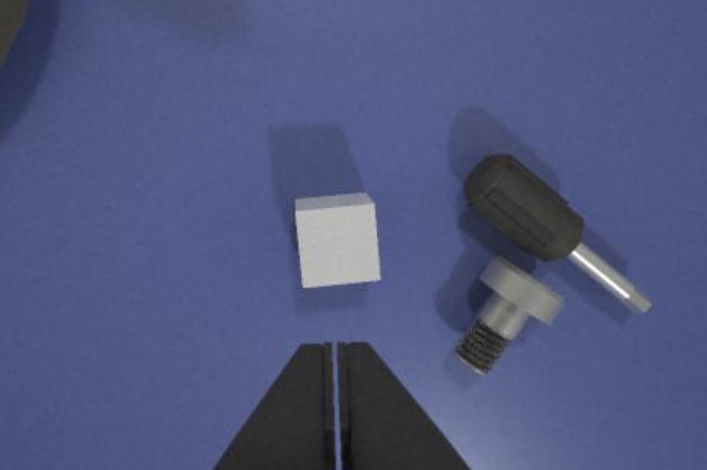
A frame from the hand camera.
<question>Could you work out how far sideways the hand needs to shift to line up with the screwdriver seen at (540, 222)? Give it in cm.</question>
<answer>7.5cm to the right or so.</answer>
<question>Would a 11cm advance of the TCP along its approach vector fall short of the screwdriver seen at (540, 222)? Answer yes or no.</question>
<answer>no</answer>
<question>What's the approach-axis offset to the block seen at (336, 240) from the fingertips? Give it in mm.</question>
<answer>64mm from the fingertips.</answer>
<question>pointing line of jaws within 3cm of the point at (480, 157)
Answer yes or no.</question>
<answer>no</answer>
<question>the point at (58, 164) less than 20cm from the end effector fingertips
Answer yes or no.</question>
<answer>yes</answer>
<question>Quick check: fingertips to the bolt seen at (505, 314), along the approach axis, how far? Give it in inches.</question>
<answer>Estimated 2.5in.</answer>
